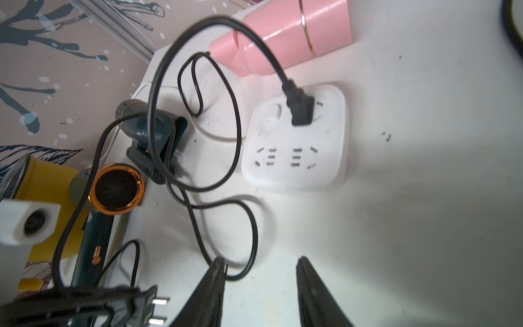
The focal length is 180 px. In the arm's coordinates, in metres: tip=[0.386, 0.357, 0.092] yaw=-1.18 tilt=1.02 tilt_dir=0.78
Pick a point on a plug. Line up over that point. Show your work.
Plug: at (300, 102)
Spot straight below the gripper: (309, 262)
Gap right in the image: about 0.022 m, after correcting for the viewing angle (in raw pixels, the point is left of the landing spot)
Gap up in the image: about 0.112 m
Image right, in the arm's axes = (cos(yaw), sin(yaw)) = (cos(-1.18), sin(-1.18)) = (0.381, -0.925)
Image up, in the arm's axes = (-sin(yaw), cos(yaw)) = (0.925, 0.381)
Move = gap right * image right + gap up * image up = 0.022 * (0.381, -0.925) + 0.112 * (0.925, 0.381) = (0.112, 0.022) m
Goal = tip + move = (0.386, 0.357) + (0.112, 0.022) = (0.498, 0.379) m
Distance to move = sqrt(0.112^2 + 0.022^2) = 0.114 m
Lined up before the move (within 0.02 m)? 0.114 >= 0.02, so no
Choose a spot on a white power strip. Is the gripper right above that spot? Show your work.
White power strip: at (293, 158)
Spot straight below the gripper: (309, 262)
Gap right in the image: about 0.005 m, after correcting for the viewing angle (in raw pixels, the point is left of the landing spot)
Gap up in the image: about 0.077 m
Image right, in the arm's axes = (cos(yaw), sin(yaw)) = (cos(-1.18), sin(-1.18)) = (0.381, -0.925)
Image up, in the arm's axes = (-sin(yaw), cos(yaw)) = (0.925, 0.381)
Move = gap right * image right + gap up * image up = 0.005 * (0.381, -0.925) + 0.077 * (0.925, 0.381) = (0.073, 0.025) m
Goal = tip + move = (0.386, 0.357) + (0.073, 0.025) = (0.459, 0.382) m
Distance to move = sqrt(0.073^2 + 0.025^2) = 0.077 m
Lined up (within 0.02 m)? 0.077 >= 0.02, so no
